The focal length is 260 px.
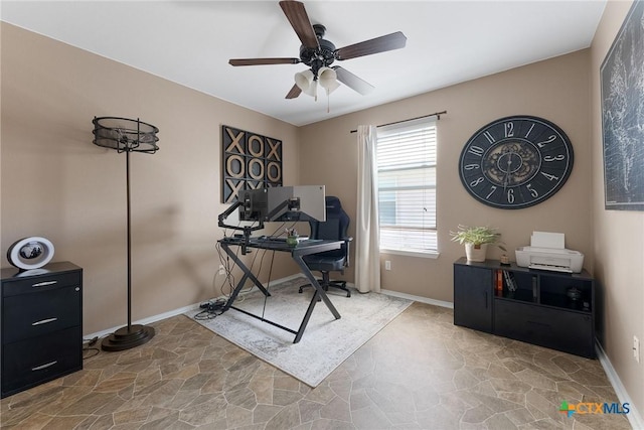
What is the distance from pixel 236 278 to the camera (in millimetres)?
3477

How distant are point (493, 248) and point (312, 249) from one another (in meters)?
1.97

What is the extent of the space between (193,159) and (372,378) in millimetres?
2840

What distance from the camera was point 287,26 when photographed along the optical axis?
203 cm

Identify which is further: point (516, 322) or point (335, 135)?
point (335, 135)

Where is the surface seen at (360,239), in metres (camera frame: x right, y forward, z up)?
(0.53, 3.54, -0.33)

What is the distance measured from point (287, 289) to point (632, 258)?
10.7ft

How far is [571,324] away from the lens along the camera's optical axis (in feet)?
6.63

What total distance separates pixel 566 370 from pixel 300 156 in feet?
12.9

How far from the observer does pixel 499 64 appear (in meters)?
2.57

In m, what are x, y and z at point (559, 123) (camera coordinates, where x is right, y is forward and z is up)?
(2.20, 2.41, 0.84)

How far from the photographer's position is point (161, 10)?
186 centimetres

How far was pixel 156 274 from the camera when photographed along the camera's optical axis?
2.74m

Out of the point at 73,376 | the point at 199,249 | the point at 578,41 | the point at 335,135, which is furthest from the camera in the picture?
the point at 335,135

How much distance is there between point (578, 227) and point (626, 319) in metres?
1.10

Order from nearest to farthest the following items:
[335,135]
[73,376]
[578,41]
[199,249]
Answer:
[73,376] → [578,41] → [199,249] → [335,135]

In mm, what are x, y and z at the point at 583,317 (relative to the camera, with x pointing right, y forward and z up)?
(1984, 1981, -780)

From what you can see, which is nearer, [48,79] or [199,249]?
[48,79]

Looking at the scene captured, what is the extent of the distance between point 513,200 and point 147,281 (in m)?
3.80

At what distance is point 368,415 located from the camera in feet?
4.80

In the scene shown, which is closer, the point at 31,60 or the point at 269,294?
the point at 31,60

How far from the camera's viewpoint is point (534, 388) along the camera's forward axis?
5.43 feet

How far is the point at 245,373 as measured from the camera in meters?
1.86
